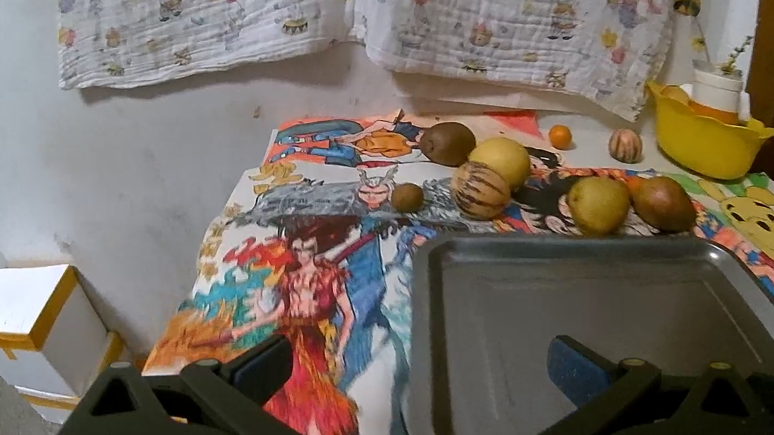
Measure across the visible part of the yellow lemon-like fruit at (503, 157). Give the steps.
Actual span ≈ 5.9 cm
Edge pixels: (481, 142), (529, 175)
Span in the image = √((529 − 481)² + (175 − 142)²) = 58 px
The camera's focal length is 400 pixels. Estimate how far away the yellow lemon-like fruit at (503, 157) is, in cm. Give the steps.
Distance from the camera = focal length × actual span ÷ span in the image = 400 × 5.9 ÷ 58 = 40.7 cm
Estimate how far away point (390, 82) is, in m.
0.532
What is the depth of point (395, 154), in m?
0.476
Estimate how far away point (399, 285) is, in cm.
28.6
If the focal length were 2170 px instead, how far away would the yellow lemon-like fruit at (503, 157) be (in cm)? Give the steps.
Distance from the camera = focal length × actual span ÷ span in the image = 2170 × 5.9 ÷ 58 = 220.7 cm
